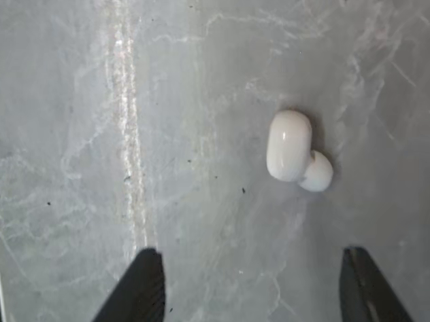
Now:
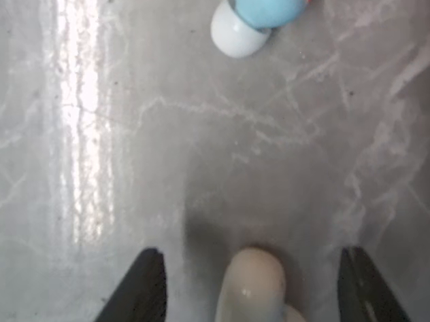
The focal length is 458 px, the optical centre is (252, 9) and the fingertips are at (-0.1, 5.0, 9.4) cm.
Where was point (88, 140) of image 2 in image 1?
[174, 47]
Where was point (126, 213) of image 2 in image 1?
[201, 96]
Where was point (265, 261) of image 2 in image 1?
[297, 118]
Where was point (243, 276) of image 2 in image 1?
[283, 127]
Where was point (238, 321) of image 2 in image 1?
[281, 157]
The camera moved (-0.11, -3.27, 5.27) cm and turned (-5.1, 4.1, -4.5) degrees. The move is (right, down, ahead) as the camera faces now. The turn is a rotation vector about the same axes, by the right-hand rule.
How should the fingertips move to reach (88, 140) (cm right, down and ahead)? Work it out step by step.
Match in image 1: (174, 47)
Lens distortion: small
With the camera's turn undone = (174, 47) rotated by (5.1, -4.1, 4.5) degrees = (139, -1)
Shift in y = -1 − 140 = -141 px
Pixels from centre = -1 − 9 = -10 px
Depth = (focal length × move down − pixels from centre × move ahead) ÷ shift = (458 × (-3.27) − (-10) × 5.27) ÷ (-141) = (-1497.66 − (-52.7)) ÷ (-141) = -1444.96 ÷ (-141) = 10.2 cm
Right of the camera = (x − centre x) × depth ÷ focal length = (88 − 252) × 10.2 ÷ 458 = -3.7 cm
Down from the camera = (y − centre y) × depth ÷ focal length = (140 − 9) × 10.2 ÷ 458 = 2.9 cm
Offset = (right, down, depth) − fingertips = (-3.7, 2.9, 10.2) − (-0.1, 5.0, 9.4) = (-3.6, -2.1, 0.8) cm
If I closed now, would that point be between the fingertips? no
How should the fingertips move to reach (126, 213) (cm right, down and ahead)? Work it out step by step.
Match in image 1: (201, 96)
Lens distortion: small
With the camera's turn undone = (201, 96) rotated by (5.1, -4.1, 4.5) degrees = (163, 50)
Shift in y = 50 − 213 = -163 px
Pixels from centre = 50 − 9 = 41 px
Depth = (focal length × move down − pixels from centre × move ahead) ÷ shift = (458 × (-3.27) − 41 × 5.27) ÷ (-163) = (-1497.66 − 216.07) ÷ (-163) = -1713.73 ÷ (-163) = 10.5 cm
Right of the camera ≈ -2.9 cm
Down from the camera ≈ 4.4 cm
Offset = (right, down, depth) − fingertips = (-2.9, 4.4, 10.5) − (-0.1, 5.0, 9.4) = (-2.8, -0.6, 1.1) cm
If I closed now, would that point be between the fingertips? maybe
